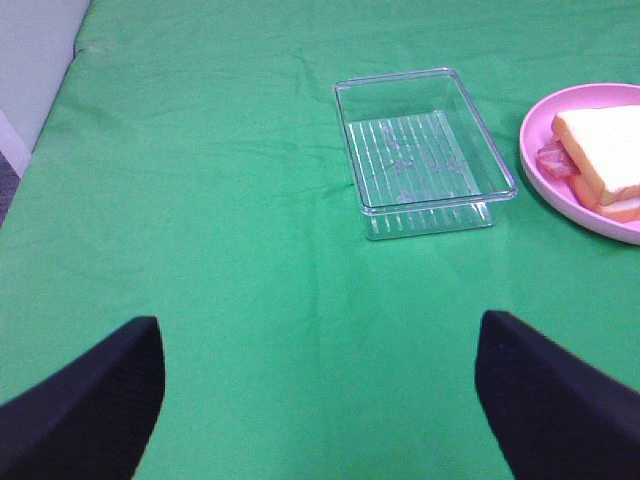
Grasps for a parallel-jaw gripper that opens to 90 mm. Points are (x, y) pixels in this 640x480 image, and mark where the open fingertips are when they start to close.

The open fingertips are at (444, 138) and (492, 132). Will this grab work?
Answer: Yes

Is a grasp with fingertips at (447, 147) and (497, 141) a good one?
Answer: Yes

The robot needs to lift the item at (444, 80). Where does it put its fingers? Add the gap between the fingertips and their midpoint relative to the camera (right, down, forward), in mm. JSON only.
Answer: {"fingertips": [[444, 147], [495, 131]], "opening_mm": 60, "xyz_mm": [155, -80, 505]}

